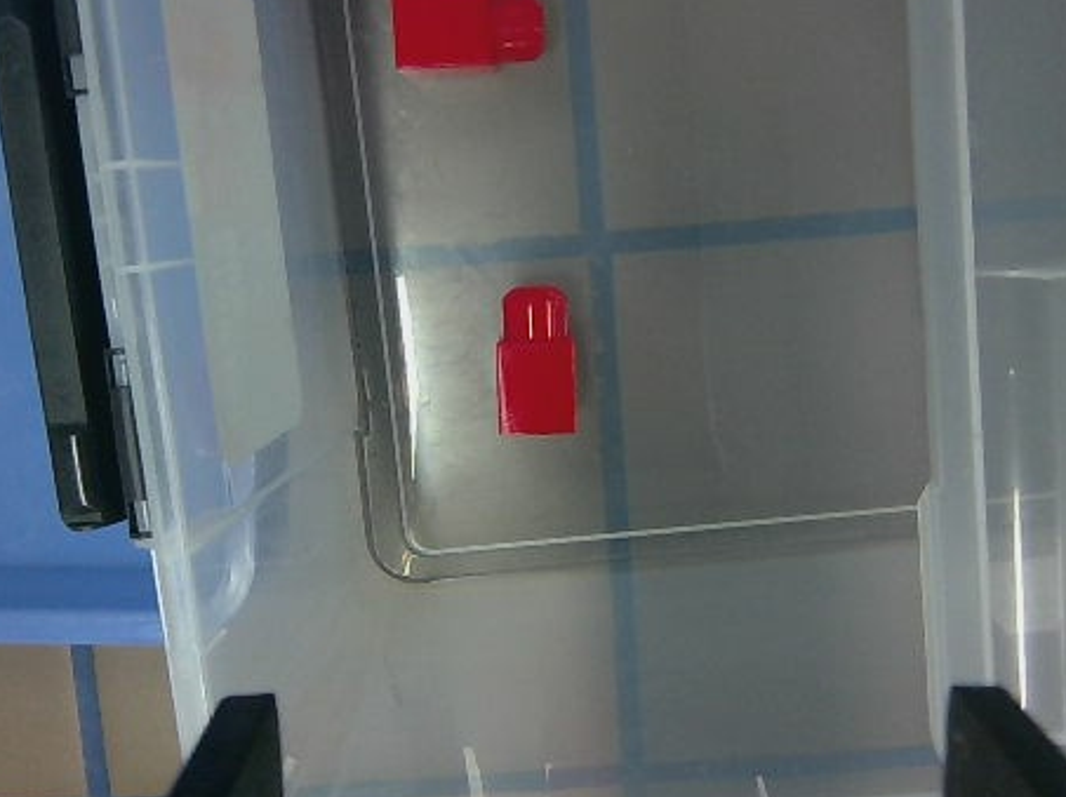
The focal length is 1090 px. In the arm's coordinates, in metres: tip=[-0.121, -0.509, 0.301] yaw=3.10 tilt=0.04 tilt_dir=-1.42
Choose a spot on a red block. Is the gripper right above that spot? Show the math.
Red block: at (533, 358)
Where the gripper would land: (564, 418)
Offset right in the image ≈ -0.012 m
Offset up in the image ≈ 0.024 m
Image right, in the arm's axes = (cos(yaw), sin(yaw)) = (cos(3.10), sin(3.10)) = (-0.999, 0.042)
Image up, in the arm's axes = (-sin(yaw), cos(yaw)) = (-0.042, -0.999)
Move = offset right × image right + offset up × image up = -0.012 × (-0.999, 0.042) + 0.024 × (-0.042, -0.999) = (0.011, -0.024) m
Target = tip + move = (-0.121, -0.509) + (0.011, -0.024) = (-0.110, -0.533) m
Distance to move = √(0.011² + (-0.024)²) = 0.026 m
Lined up (within 0.02 m)? 0.026 ≥ 0.02, so no
